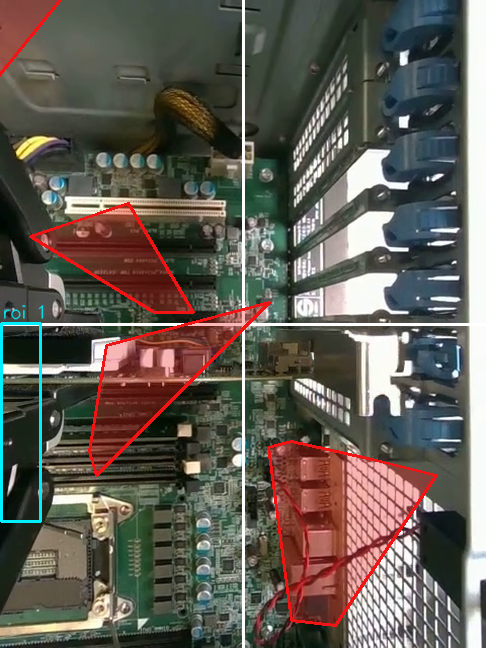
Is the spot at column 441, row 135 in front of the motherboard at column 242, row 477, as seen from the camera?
Yes
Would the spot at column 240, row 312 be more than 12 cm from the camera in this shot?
Yes
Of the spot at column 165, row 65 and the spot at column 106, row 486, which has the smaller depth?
The spot at column 165, row 65
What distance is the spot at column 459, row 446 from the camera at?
About 11 cm
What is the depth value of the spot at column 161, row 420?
About 23 cm
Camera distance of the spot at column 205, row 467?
About 23 cm
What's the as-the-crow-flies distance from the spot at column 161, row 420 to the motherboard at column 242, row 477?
About 6 cm
